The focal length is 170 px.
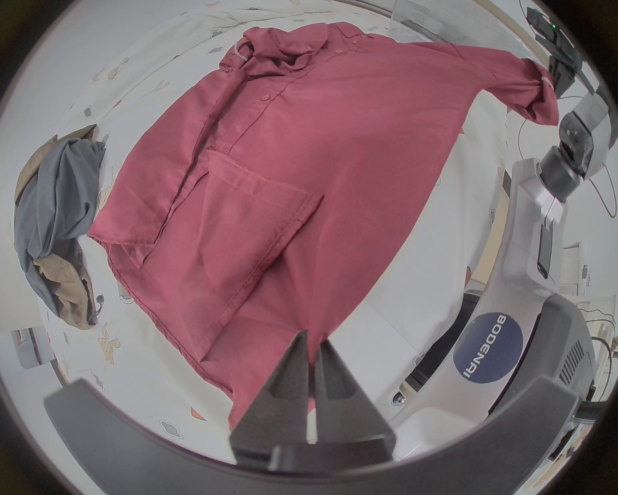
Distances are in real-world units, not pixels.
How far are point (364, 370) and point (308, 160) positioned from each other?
243mm

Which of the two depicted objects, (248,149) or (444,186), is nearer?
(248,149)

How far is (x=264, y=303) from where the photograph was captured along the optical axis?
0.15m

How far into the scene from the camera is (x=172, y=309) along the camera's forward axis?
144mm

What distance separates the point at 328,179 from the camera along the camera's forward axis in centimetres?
15.6

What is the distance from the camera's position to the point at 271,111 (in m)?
0.17

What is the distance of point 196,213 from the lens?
0.16 m

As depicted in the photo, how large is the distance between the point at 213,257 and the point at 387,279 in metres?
0.18

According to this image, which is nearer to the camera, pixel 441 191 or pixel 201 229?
pixel 201 229

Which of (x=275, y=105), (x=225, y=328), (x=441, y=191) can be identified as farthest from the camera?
(x=441, y=191)

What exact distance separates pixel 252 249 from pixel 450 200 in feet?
0.90

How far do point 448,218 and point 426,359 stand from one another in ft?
0.65

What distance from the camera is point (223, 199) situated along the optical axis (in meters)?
0.15

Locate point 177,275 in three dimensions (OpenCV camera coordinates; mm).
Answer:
(-140, 28, 149)

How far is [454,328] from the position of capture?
174 millimetres

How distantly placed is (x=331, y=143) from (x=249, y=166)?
3.50 inches

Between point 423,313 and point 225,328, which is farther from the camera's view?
point 423,313

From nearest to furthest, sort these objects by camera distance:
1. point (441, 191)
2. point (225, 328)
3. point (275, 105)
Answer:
point (225, 328) < point (275, 105) < point (441, 191)

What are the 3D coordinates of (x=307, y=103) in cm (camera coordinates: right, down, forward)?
(-0.2, -17.6, 16.4)

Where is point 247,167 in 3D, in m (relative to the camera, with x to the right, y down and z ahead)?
(-0.064, -0.084, 0.159)

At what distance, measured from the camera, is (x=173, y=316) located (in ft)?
0.47

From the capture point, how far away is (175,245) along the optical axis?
0.506 ft

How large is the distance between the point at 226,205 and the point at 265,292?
0.306 ft
